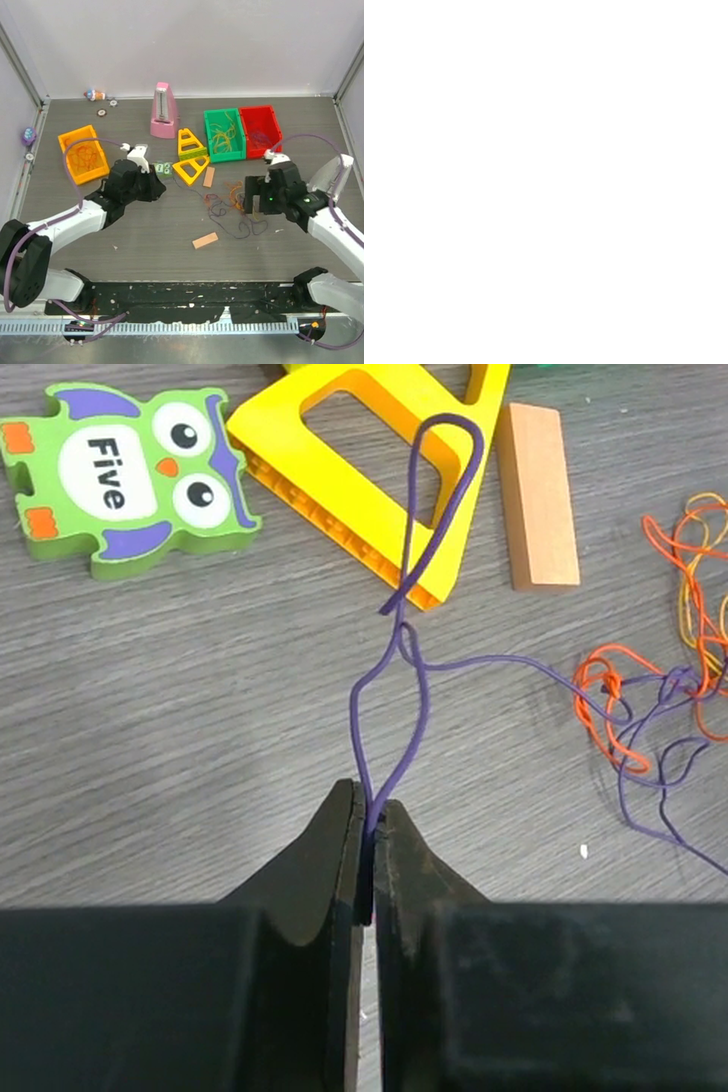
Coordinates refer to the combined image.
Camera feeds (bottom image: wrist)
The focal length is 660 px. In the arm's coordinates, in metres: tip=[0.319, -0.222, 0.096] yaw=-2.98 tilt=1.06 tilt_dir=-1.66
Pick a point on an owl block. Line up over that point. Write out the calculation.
Owl block: at (126, 470)
Going straight down, the gripper lands at: (273, 812)
Offset right in the image ~ -0.053 m
Offset up in the image ~ 0.102 m
Image right, in the arm's axes = (cos(yaw), sin(yaw)) = (cos(-2.98), sin(-2.98)) = (-0.987, -0.161)
Image up, in the arm's axes = (-sin(yaw), cos(yaw)) = (0.161, -0.987)
Move = offset right * image right + offset up * image up = -0.053 * (-0.987, -0.161) + 0.102 * (0.161, -0.987) = (0.069, -0.092) m
Goal = tip + move = (0.319, -0.222) + (0.069, -0.092) = (0.388, -0.314) m
Distance to move = sqrt(0.069**2 + (-0.092)**2) = 0.115 m
Lined up before the move (within 0.02 m)? 0.115 >= 0.02, so no
